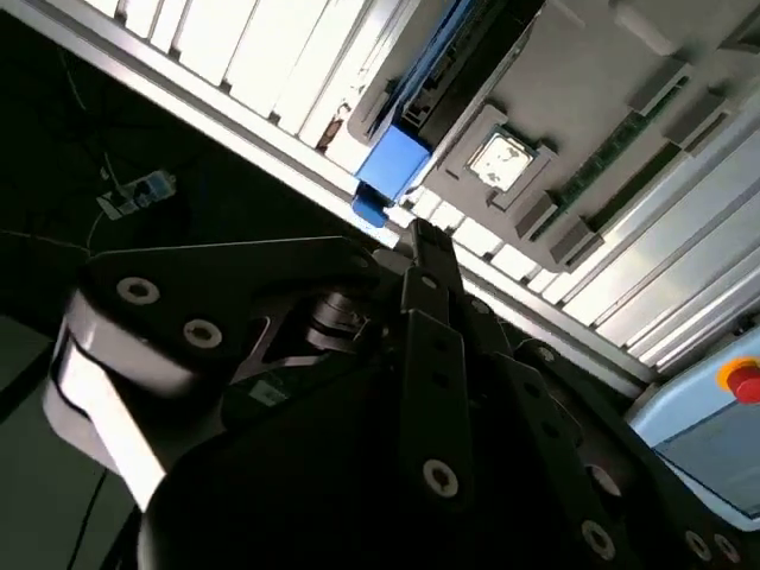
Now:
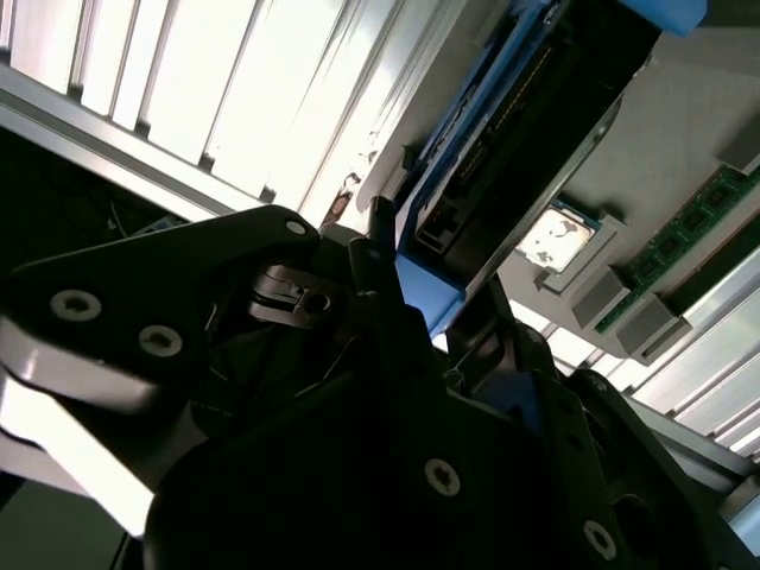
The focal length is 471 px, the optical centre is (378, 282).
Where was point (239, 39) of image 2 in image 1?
out of view
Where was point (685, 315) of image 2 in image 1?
[601, 233]
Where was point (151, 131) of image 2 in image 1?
[181, 56]
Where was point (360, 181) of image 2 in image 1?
[350, 109]
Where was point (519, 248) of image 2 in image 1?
[474, 169]
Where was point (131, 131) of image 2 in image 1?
[165, 53]
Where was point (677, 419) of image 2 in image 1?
[598, 331]
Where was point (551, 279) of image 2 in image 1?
[498, 198]
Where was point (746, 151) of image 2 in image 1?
[645, 98]
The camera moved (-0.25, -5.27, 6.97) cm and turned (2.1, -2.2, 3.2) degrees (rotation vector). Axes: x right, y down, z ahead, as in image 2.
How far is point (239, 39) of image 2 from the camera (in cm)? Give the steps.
Same point in image 1: out of view, so can't triangulate
Depth by eye ≈ 24.0 cm
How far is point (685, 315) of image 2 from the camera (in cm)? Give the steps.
Same point in image 1: (601, 233)
Lens distortion: small
Corrected for the turn = (601, 233) rotated by (-2.1, 2.2, -3.2) degrees = (620, 237)
Shift in y = 237 − 315 = -78 px
Pixels from centre = 237 − 282 = -45 px
Depth = (focal length × move down − pixels from centre × move ahead) / shift = (471 × (-5.27) − (-45) × 6.97) / (-78) = (-2482.17 − (-313.65)) / (-78) = -2168.52 / (-78) = 27.8 cm
